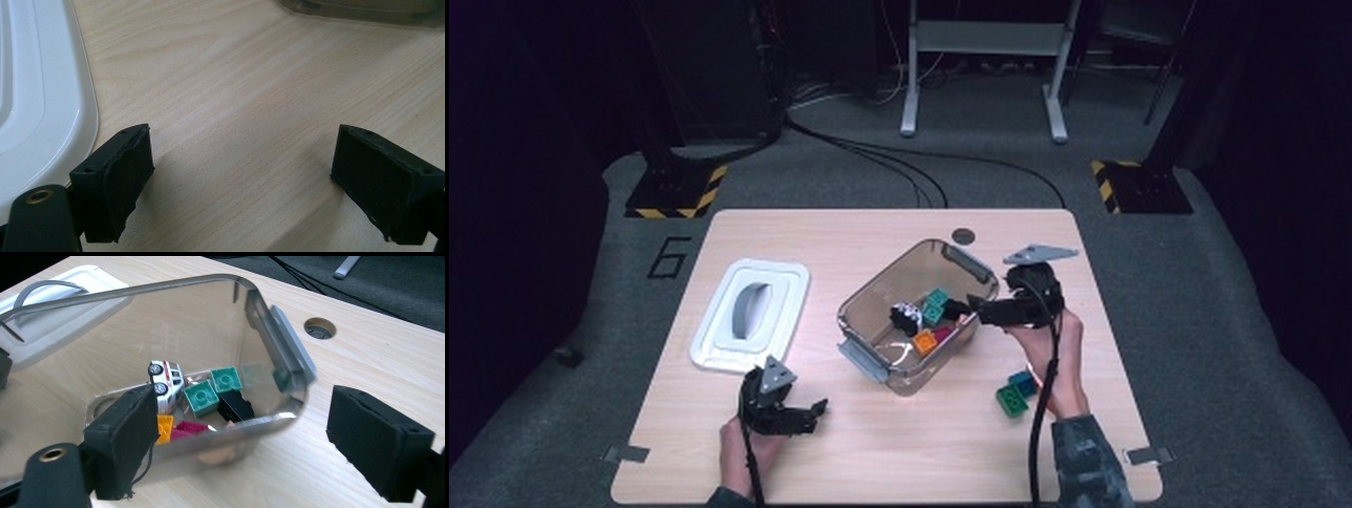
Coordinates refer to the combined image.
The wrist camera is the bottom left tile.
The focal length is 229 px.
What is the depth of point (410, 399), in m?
0.284
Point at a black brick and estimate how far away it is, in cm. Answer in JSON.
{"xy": [236, 406], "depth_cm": 24.7}
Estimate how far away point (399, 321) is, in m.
0.364
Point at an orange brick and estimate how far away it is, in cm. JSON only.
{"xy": [164, 428], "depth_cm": 24.6}
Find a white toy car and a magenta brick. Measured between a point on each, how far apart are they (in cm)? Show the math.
White toy car: pixel (165, 382), depth: about 25.6 cm
Magenta brick: pixel (189, 428), depth: about 24.5 cm
Offset in the image plane: about 5.7 cm
Depth offset = 25.6 - 24.5 = 1.1 cm
Straight-line distance = sqrt(offset in the image plane^2 + depth offset^2) = sqrt(5.7^2 + 1.1^2) = 5.8 cm
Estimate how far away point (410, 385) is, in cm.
29.6
